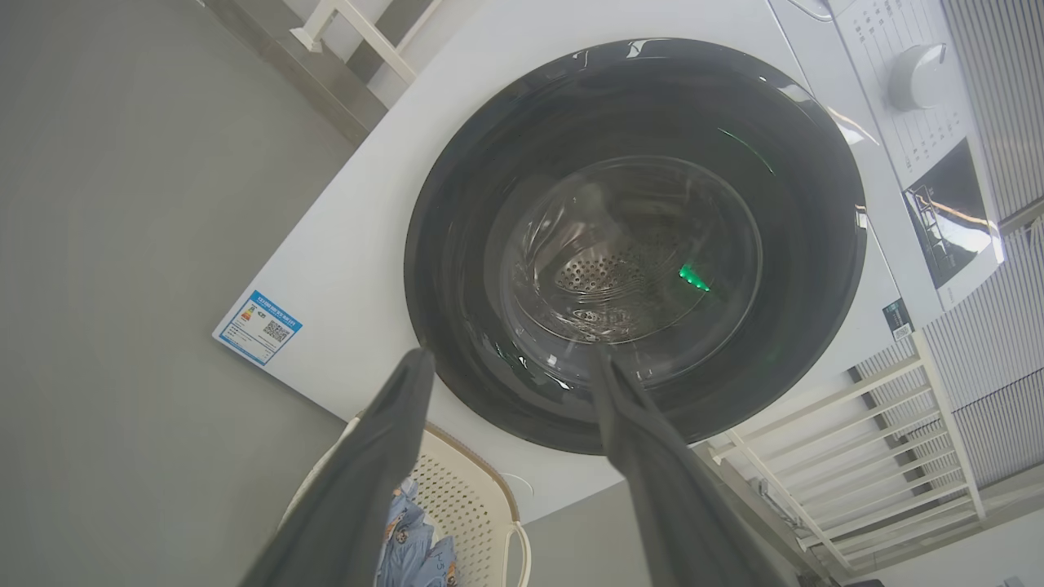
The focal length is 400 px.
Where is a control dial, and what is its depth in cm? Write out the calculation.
Location: (922, 76)
Opposite edges: (916, 44), (918, 109)
Apparent size = √((918 − 916)² + (109 − 44)²) = 65 px
Physical size ≈ 5.5 cm
Distance = focal length × physical size ÷ apparent size = 400 × 5.5 ÷ 65 = 33.8 cm
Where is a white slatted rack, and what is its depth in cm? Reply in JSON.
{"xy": [855, 441], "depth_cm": 175.5}
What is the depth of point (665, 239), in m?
0.47
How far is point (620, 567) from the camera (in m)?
0.95
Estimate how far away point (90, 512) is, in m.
0.35
